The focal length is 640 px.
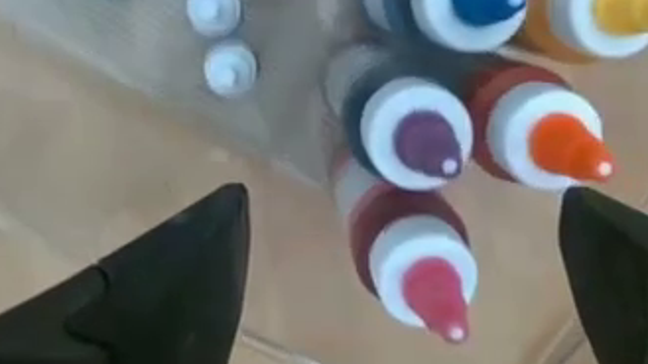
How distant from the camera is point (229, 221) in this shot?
0.09 meters

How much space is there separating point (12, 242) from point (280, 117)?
115 mm

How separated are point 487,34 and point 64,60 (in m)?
0.16

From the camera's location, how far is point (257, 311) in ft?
0.89

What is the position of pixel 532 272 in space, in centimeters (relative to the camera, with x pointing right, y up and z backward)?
(9.1, -3.9, -27.8)

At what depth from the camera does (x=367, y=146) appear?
0.541ft

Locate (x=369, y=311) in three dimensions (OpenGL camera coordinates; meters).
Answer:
(0.020, -0.055, -0.277)

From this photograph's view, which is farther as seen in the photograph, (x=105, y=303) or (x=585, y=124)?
(x=585, y=124)

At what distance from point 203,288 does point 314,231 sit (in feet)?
0.59

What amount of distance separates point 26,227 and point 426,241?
0.553 ft

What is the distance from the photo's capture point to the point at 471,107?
0.585 feet

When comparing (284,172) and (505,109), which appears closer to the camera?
(505,109)

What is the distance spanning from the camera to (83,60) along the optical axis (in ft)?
0.78

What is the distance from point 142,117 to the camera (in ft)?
0.81

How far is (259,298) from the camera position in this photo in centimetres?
27.1

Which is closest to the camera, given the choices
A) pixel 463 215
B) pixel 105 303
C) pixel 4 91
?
pixel 105 303

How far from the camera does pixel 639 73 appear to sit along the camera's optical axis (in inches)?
10.14

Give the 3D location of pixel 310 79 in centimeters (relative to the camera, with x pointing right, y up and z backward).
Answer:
(-0.5, 4.0, -24.7)

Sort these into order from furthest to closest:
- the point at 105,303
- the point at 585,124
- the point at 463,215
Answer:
the point at 463,215 > the point at 585,124 > the point at 105,303

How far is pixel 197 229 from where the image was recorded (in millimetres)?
87

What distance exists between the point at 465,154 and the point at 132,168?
14.1cm

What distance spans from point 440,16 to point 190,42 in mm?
118

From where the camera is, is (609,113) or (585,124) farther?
(609,113)
